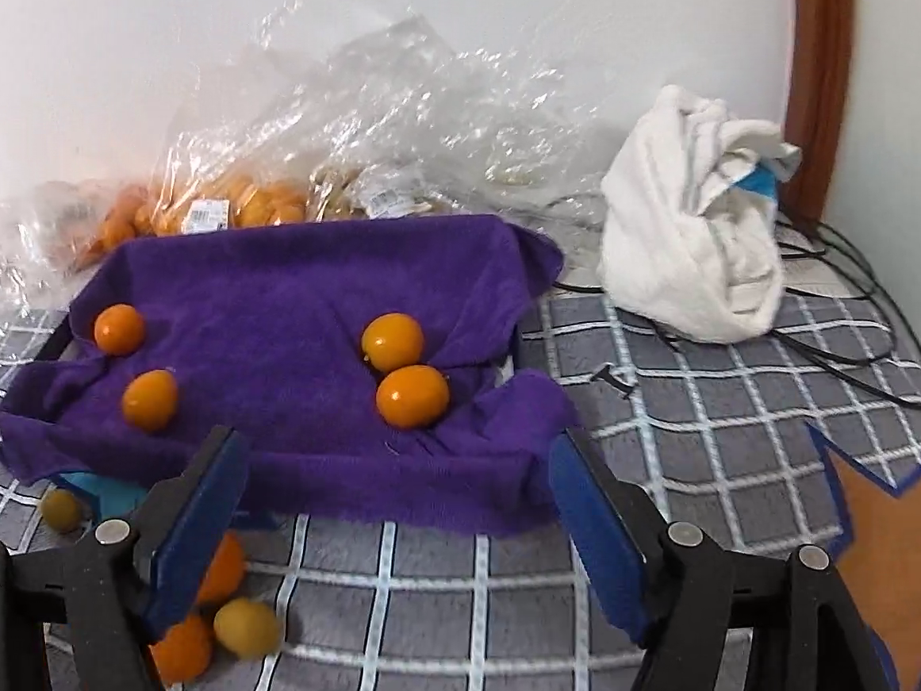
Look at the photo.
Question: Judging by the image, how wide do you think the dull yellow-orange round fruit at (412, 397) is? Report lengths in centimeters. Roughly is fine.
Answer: 4 centimeters

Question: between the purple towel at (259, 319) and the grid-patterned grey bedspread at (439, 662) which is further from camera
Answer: the purple towel

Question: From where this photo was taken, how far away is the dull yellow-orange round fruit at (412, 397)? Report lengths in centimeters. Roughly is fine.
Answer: 24 centimeters

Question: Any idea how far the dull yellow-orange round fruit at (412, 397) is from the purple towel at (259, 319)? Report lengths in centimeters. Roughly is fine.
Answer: 15 centimeters

